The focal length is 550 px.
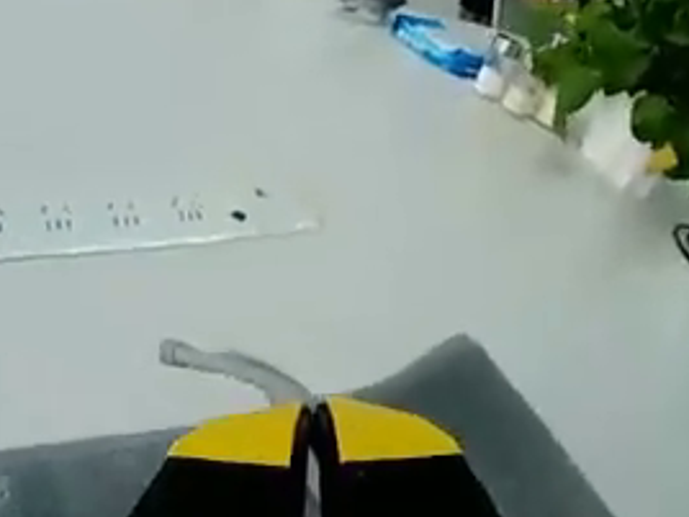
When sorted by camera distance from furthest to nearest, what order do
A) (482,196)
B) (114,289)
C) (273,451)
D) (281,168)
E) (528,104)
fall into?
(528,104) → (482,196) → (281,168) → (114,289) → (273,451)

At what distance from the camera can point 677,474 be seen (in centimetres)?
28.8

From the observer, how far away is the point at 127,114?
40.3cm

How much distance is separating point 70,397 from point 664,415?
1.206 feet

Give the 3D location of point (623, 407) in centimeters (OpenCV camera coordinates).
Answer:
(18.7, 10.9, 32.7)

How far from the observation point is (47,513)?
172 mm

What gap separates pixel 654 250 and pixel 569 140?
0.251m

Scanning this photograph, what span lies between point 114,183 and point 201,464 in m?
0.288

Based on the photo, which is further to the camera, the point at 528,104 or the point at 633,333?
the point at 528,104

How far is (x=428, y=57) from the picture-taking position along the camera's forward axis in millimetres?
794

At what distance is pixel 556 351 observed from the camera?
1.162 feet

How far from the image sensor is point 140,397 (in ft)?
0.756

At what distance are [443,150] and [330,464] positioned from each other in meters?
0.482

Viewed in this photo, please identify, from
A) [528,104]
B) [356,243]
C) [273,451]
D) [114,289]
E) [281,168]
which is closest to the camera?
[273,451]

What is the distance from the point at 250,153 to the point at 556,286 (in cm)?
26.8

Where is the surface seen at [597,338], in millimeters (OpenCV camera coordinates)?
(189, 67, 379)

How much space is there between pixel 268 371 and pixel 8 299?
0.447 feet

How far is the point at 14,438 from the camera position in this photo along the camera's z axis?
0.189m

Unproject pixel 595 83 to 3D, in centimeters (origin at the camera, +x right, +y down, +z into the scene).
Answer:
(29.2, -19.1, 55.7)

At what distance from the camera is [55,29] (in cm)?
47.2

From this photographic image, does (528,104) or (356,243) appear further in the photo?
(528,104)

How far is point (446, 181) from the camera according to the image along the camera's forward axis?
497mm

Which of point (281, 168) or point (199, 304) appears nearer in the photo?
point (199, 304)
